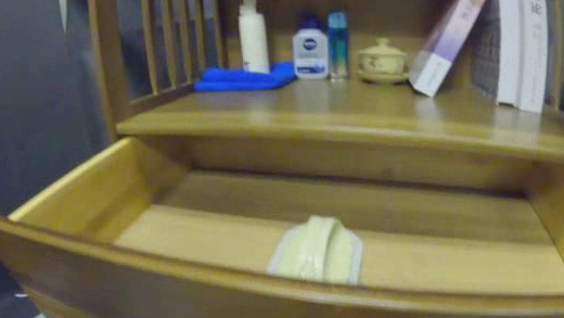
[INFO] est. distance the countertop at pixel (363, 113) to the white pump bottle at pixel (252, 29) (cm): 29.9
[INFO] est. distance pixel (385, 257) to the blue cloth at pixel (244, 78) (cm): 36.2
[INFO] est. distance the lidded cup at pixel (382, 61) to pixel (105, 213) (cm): 45.6
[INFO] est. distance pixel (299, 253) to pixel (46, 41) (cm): 114.0
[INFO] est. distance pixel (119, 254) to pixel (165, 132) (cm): 21.7
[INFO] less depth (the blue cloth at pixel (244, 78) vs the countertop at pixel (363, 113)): countertop
